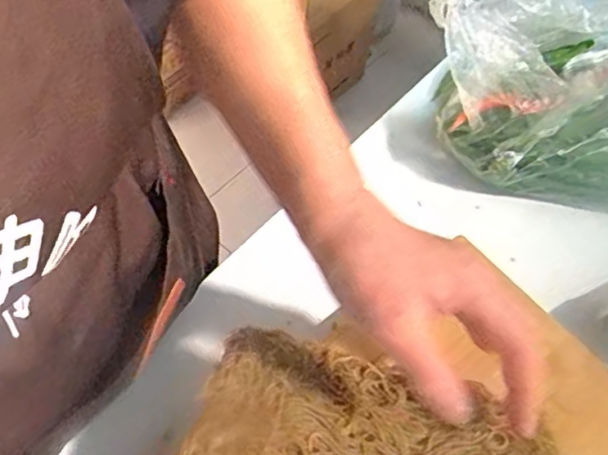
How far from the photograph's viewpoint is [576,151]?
0.550 m

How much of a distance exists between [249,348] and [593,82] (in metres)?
0.438

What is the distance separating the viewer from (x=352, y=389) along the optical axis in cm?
36.8

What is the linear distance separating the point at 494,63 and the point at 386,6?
1.236m

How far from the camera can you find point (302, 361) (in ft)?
1.216

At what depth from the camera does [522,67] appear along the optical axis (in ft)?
1.779

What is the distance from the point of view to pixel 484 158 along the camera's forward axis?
0.551m

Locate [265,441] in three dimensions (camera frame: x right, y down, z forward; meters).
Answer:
(-0.022, 0.122, 0.346)

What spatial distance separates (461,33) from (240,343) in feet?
1.153

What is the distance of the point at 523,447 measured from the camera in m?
0.357

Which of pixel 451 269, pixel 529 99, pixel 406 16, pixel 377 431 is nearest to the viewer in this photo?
pixel 451 269

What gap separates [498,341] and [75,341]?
213 mm

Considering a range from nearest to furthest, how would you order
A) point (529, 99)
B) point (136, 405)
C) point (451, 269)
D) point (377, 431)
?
point (451, 269) < point (377, 431) < point (136, 405) < point (529, 99)

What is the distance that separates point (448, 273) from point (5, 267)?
8.26 inches

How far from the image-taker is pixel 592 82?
0.592m

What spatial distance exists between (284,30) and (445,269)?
0.508 ft

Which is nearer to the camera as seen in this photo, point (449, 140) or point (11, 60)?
point (11, 60)

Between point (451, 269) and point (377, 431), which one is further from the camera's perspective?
point (377, 431)

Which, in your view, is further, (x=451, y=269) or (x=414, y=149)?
(x=414, y=149)

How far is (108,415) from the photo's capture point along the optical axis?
0.440 m

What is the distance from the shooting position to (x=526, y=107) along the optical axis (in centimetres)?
53.0

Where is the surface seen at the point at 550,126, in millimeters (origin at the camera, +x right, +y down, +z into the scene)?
(217, -90, 543)

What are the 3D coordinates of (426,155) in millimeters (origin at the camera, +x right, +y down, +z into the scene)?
(122, -72, 604)
